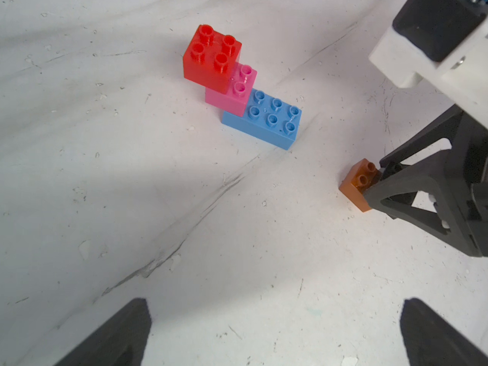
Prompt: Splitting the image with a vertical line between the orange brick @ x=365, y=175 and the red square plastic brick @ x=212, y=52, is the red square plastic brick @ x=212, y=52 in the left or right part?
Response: left

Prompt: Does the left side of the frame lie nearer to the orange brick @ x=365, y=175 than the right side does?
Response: no

